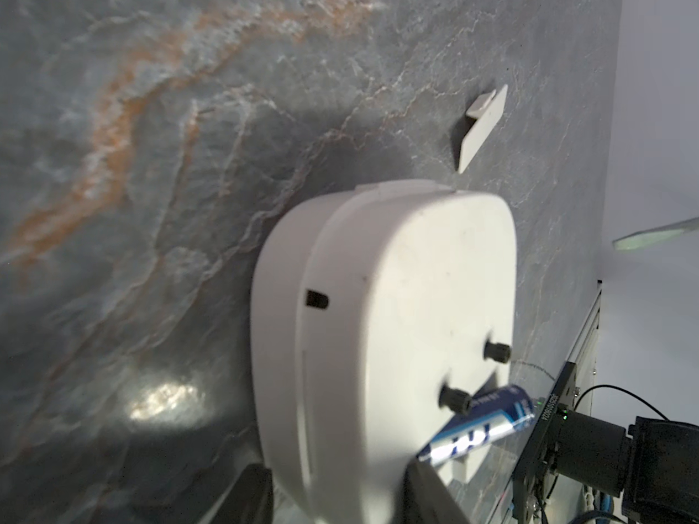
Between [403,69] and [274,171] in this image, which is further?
[403,69]

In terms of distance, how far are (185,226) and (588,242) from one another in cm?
49.8

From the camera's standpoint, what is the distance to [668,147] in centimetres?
48.7

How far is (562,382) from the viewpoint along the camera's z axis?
415 millimetres

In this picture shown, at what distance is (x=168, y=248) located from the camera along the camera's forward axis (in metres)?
0.078

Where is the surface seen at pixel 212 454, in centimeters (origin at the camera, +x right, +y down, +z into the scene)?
(-3.5, 4.6, 9.1)

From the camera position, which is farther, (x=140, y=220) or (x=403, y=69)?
(x=403, y=69)

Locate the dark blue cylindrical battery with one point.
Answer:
(479, 423)

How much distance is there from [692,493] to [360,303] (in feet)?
1.199

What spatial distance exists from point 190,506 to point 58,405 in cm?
4.1

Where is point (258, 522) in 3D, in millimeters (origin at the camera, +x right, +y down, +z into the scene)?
(-19, 52, 77)

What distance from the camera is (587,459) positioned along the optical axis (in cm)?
35.1

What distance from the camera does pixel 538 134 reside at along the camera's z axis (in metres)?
0.264

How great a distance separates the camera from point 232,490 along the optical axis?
80mm

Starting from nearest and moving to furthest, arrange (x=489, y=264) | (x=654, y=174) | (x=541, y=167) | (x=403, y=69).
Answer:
(x=489, y=264), (x=403, y=69), (x=541, y=167), (x=654, y=174)

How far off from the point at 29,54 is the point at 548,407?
0.438 metres

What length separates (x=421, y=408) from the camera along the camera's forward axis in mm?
85

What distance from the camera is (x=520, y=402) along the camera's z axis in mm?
102
